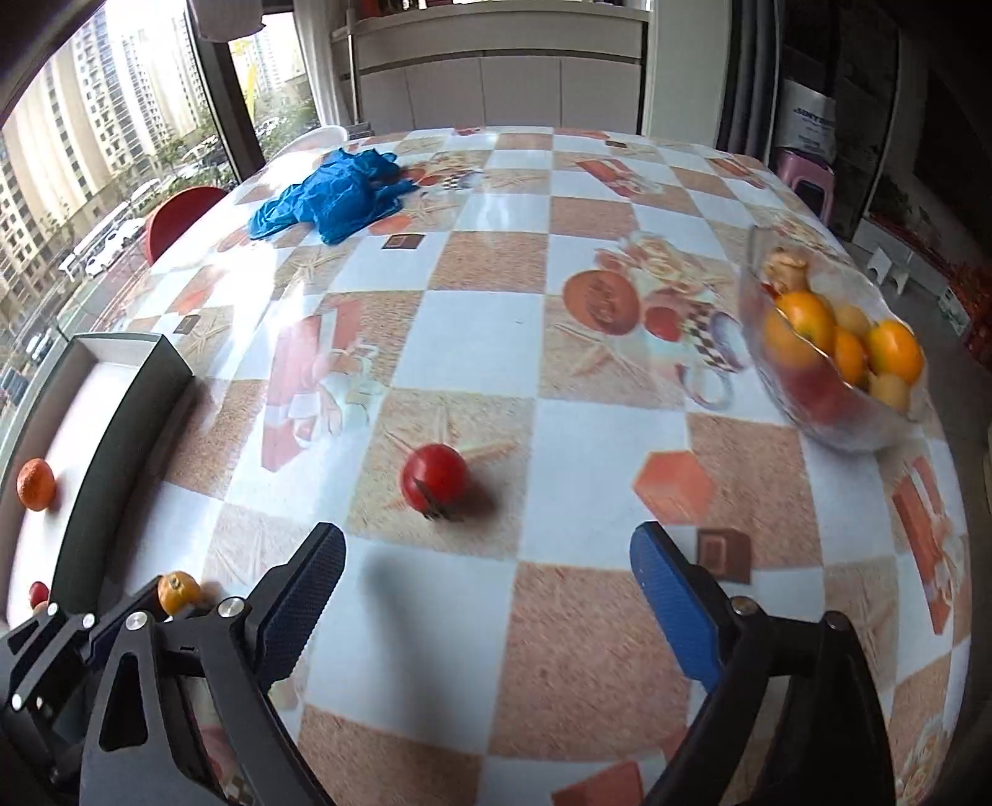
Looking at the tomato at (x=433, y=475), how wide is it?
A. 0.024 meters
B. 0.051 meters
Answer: A
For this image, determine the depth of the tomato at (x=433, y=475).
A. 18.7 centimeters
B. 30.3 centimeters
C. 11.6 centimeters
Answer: C
